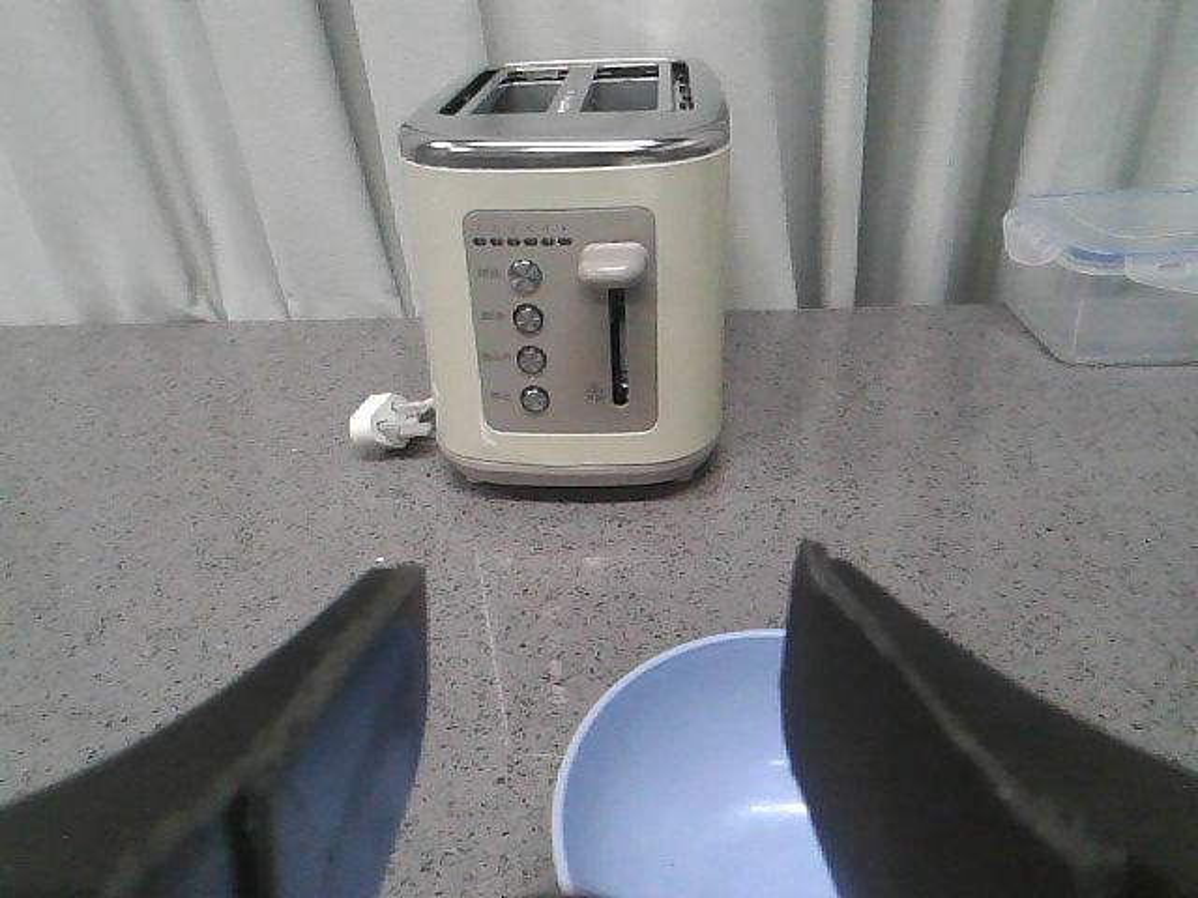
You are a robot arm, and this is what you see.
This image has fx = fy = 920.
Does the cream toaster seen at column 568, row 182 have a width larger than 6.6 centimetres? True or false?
True
